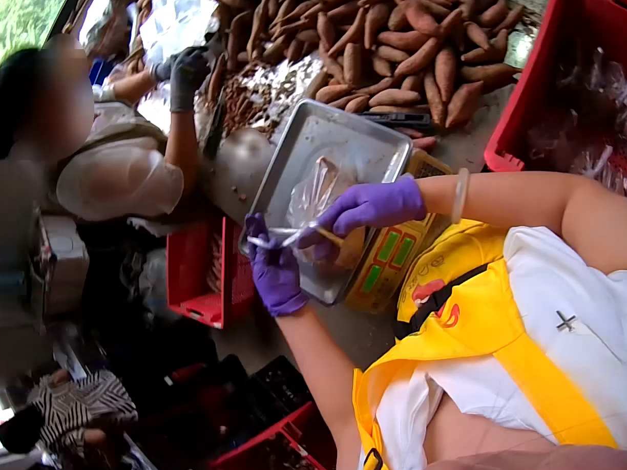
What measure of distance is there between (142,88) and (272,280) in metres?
0.67

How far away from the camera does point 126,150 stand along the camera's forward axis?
56.5cm

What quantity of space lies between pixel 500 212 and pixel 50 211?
2166 mm

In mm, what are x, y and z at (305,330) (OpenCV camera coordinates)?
(-12, 149, 473)

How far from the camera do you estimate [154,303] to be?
1.78m

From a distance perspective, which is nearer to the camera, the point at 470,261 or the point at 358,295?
the point at 470,261

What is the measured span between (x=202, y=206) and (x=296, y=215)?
1455 millimetres

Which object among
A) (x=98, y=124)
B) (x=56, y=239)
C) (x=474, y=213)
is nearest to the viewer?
(x=474, y=213)

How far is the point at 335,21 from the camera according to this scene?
0.59 m

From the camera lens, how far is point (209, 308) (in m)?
1.74

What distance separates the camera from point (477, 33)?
475mm

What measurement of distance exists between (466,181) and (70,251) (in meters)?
1.95

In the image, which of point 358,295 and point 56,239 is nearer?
point 358,295

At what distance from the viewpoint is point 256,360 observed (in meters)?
2.03

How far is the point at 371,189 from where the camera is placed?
36.3 cm

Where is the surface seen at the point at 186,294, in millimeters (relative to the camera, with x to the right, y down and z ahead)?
(-779, 377, 1819)

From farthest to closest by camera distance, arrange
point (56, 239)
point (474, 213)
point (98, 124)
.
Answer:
point (56, 239) → point (98, 124) → point (474, 213)

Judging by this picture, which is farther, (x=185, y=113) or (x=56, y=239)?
(x=56, y=239)

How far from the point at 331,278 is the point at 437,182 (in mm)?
331

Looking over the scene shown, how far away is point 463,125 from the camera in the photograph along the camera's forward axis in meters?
0.56

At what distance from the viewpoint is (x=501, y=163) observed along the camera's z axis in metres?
0.49

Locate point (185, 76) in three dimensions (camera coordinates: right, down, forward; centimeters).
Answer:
(-29.1, -35.3, 60.3)

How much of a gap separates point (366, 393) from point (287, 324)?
0.24 meters
